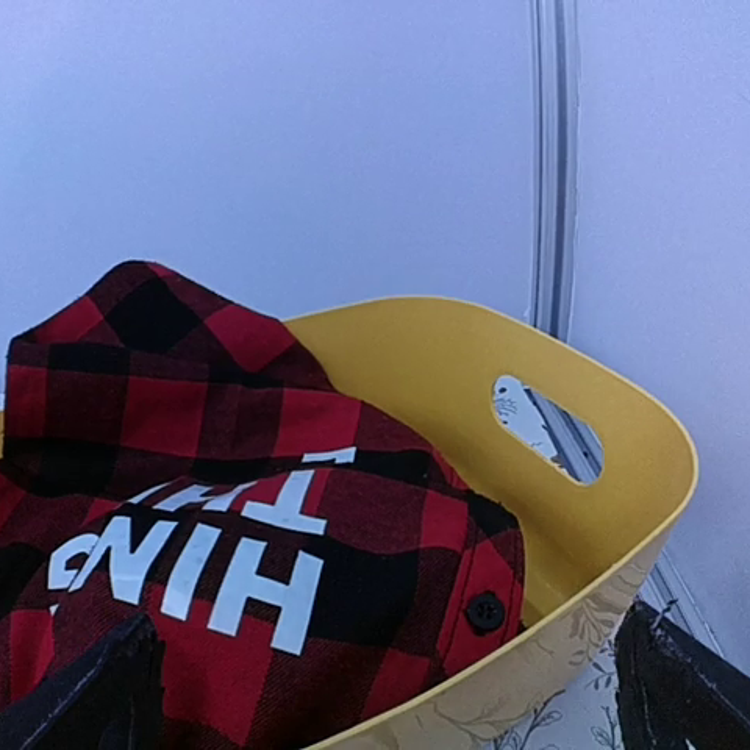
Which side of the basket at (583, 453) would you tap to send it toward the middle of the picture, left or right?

Right

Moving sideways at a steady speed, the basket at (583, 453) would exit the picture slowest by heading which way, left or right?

Left

